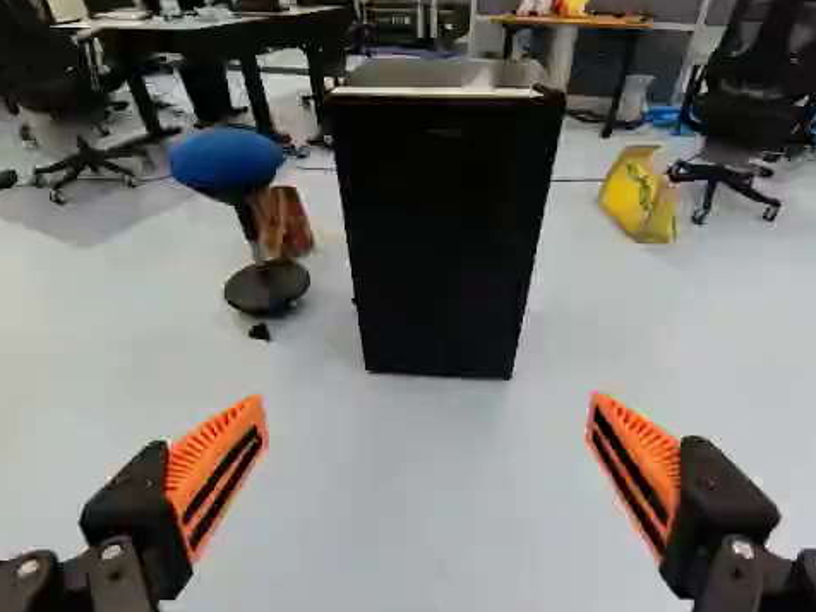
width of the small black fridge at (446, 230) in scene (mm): 443
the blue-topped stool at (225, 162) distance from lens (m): 1.101
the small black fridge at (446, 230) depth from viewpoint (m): 0.930
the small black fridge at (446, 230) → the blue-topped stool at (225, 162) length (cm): 65.0
